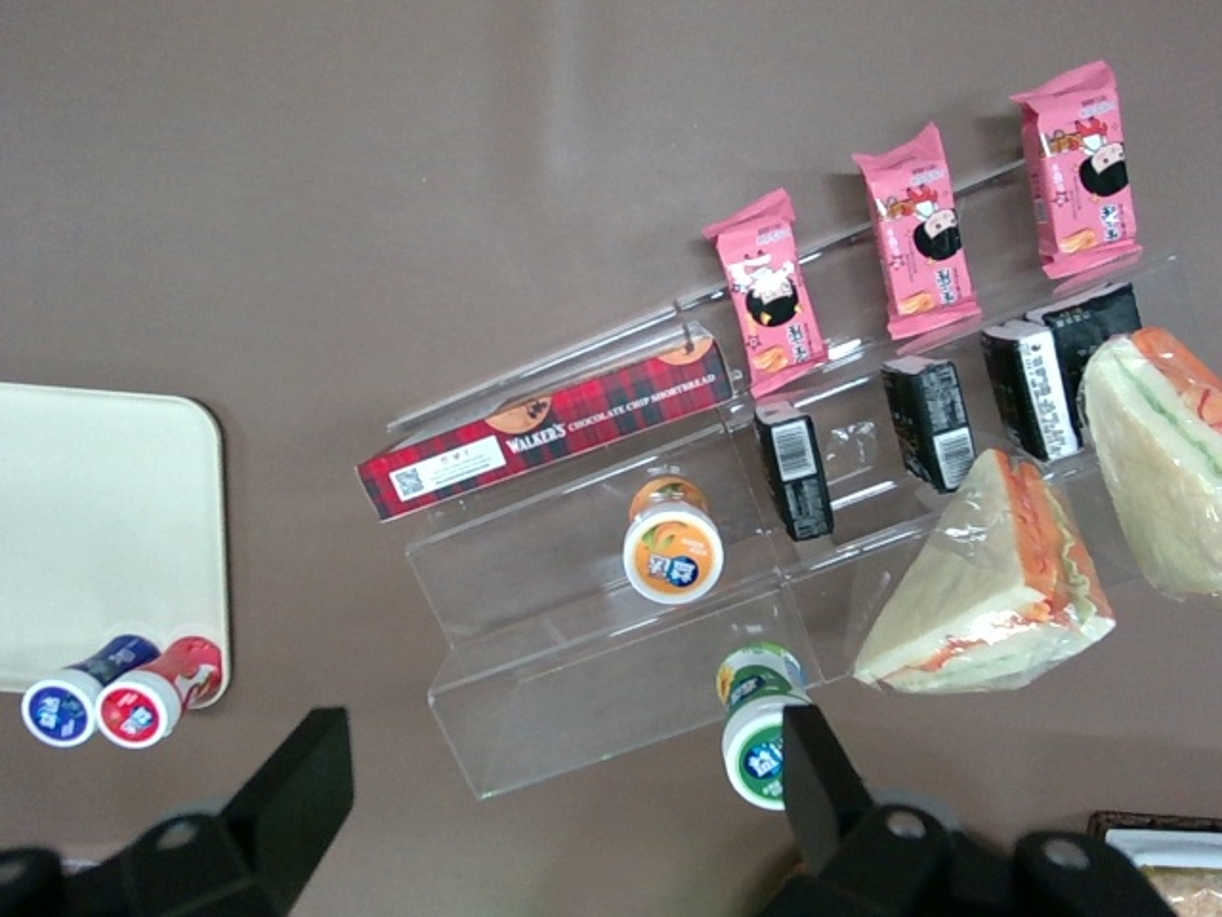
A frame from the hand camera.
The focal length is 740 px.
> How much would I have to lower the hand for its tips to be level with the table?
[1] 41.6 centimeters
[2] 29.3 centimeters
1
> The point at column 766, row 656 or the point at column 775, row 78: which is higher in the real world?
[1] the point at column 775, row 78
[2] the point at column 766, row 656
2
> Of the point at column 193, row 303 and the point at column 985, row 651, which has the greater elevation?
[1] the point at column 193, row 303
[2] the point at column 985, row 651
2
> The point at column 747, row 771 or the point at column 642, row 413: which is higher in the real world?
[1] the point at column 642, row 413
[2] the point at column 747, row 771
2
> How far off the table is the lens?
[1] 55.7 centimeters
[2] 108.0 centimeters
1
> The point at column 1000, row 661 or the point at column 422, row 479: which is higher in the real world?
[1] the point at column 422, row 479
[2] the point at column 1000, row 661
2
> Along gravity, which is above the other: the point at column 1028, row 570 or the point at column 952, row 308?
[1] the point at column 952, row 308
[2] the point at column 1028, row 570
2
